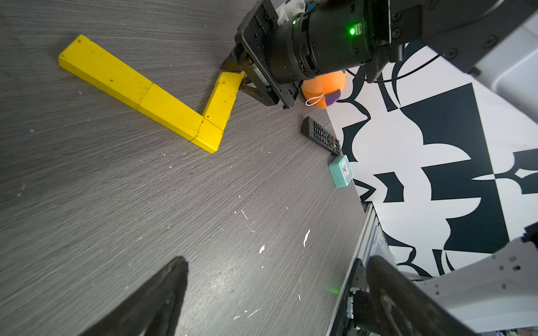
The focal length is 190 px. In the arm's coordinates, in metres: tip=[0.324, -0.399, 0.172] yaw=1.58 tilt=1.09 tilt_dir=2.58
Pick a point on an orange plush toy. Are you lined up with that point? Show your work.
Orange plush toy: at (324, 88)
Spot straight below the gripper: (169, 254)
Error right in the picture ~ 0.211 m
Error up in the picture ~ 0.277 m
Picture right, in the arm's axes = (cos(yaw), sin(yaw)) = (cos(1.58), sin(1.58)) = (-0.009, 1.000)
Picture up, in the arm's axes = (-sin(yaw), cos(yaw)) = (-1.000, -0.009)
Move = error right * picture right + error up * picture up = 0.211 * (-0.009, 1.000) + 0.277 * (-1.000, -0.009) = (-0.279, 0.209) m
New position = tip + move = (0.324, -0.399) + (-0.279, 0.209) = (0.045, -0.190) m
Distance to move = sqrt((-0.279)**2 + 0.209**2) = 0.349 m
Lined up (within 0.02 m)? 0.349 >= 0.02, so no
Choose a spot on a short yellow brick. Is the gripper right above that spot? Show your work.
Short yellow brick: at (159, 106)
Spot straight below the gripper: (169, 254)
Error right in the picture ~ -0.042 m
Error up in the picture ~ 0.137 m
Picture right, in the arm's axes = (cos(yaw), sin(yaw)) = (cos(1.58), sin(1.58)) = (-0.009, 1.000)
Picture up, in the arm's axes = (-sin(yaw), cos(yaw)) = (-1.000, -0.009)
Move = error right * picture right + error up * picture up = -0.042 * (-0.009, 1.000) + 0.137 * (-1.000, -0.009) = (-0.137, -0.043) m
New position = tip + move = (0.324, -0.399) + (-0.137, -0.043) = (0.187, -0.442) m
Distance to move = sqrt((-0.137)**2 + (-0.043)**2) = 0.144 m
Lined up (within 0.02 m)? 0.144 >= 0.02, so no
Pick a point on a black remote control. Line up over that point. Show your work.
Black remote control: at (312, 130)
Spot straight below the gripper: (169, 254)
Error right in the picture ~ 0.244 m
Error up in the picture ~ 0.223 m
Picture right, in the arm's axes = (cos(yaw), sin(yaw)) = (cos(1.58), sin(1.58)) = (-0.009, 1.000)
Picture up, in the arm's axes = (-sin(yaw), cos(yaw)) = (-1.000, -0.009)
Move = error right * picture right + error up * picture up = 0.244 * (-0.009, 1.000) + 0.223 * (-1.000, -0.009) = (-0.225, 0.242) m
New position = tip + move = (0.324, -0.399) + (-0.225, 0.242) = (0.099, -0.157) m
Distance to move = sqrt((-0.225)**2 + 0.242**2) = 0.330 m
Lined up to begin with (within 0.02 m)? 0.330 >= 0.02, so no
